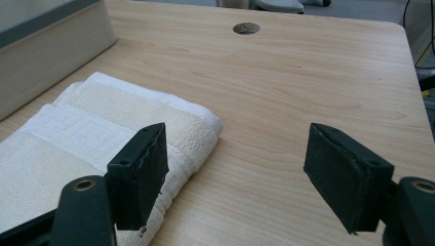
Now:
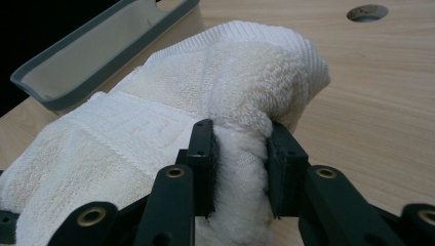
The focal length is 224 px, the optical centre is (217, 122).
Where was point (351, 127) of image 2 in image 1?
[219, 106]
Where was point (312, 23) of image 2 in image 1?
[207, 31]
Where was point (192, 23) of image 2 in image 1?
[96, 16]
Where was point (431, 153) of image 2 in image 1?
[264, 120]
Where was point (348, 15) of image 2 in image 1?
[234, 29]
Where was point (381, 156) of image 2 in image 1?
[234, 124]
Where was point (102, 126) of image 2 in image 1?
moved
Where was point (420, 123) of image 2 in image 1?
[262, 102]
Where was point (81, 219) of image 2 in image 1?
on the gripper
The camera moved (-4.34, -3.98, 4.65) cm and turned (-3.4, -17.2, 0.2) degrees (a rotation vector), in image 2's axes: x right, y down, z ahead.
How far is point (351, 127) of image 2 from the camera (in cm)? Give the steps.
Same point in image 1: (219, 106)
Lens distortion: small
Without the rotation = (219, 106) rotated by (3.4, 17.2, -0.2) degrees = (289, 91)
Disparity in x = 289 - 351 = -62 px
Pixels from centre = 289 - 217 = 72 px
Depth = (focal length · move right - pixels from centre · move ahead) / disparity = (224 · (-4.34) - 72 · 4.65) / (-62) = (-972.16 - 334.8) / (-62) = -1306.96 / (-62) = 21.1 cm
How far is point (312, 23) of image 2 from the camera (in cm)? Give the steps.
Same point in image 1: (207, 31)
Lens distortion: small
Without the rotation = (207, 31) rotated by (3.4, 17.2, -0.2) degrees = (276, 12)
Disparity in x = 276 - 312 = -36 px
Pixels from centre = 276 - 217 = 59 px
Depth = (focal length · move right - pixels from centre · move ahead) / disparity = (224 · (-4.34) - 59 · 4.65) / (-36) = (-972.16 - 274.35) / (-36) = -1246.51 / (-36) = 34.6 cm
